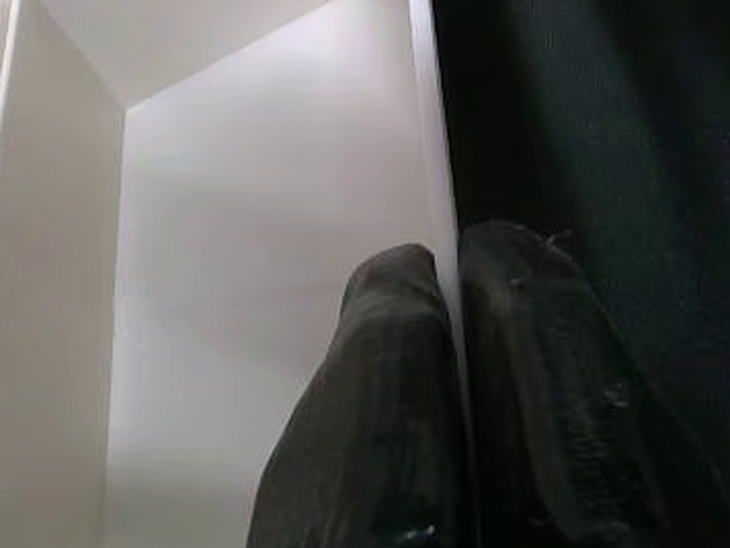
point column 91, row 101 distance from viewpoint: 15.5 centimeters.
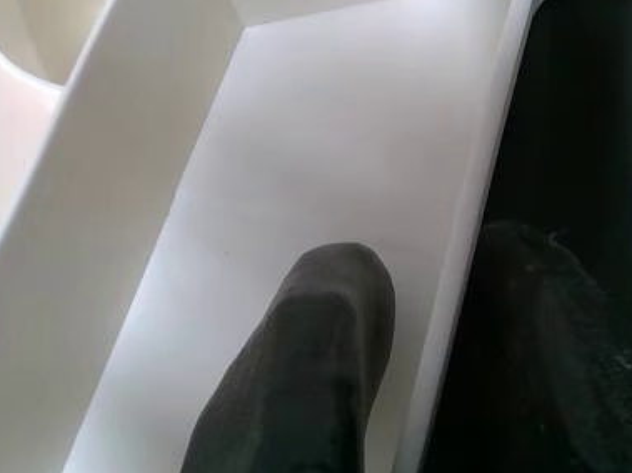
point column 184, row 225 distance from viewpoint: 13.3 centimeters.
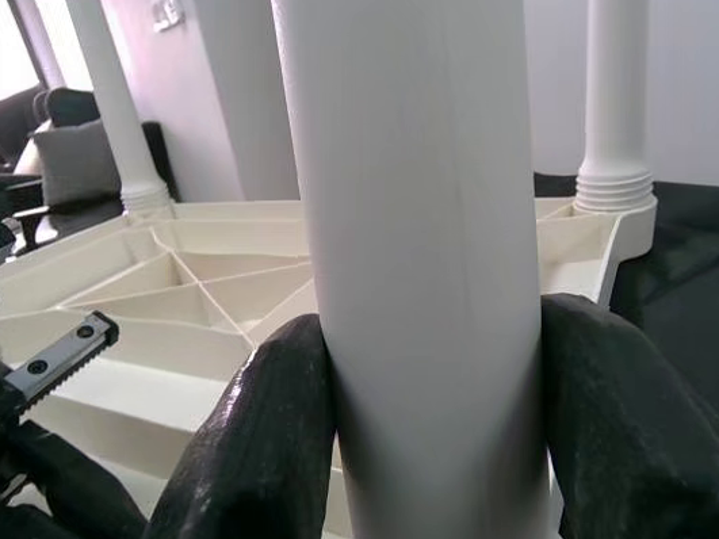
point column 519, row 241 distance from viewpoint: 7.2 centimeters.
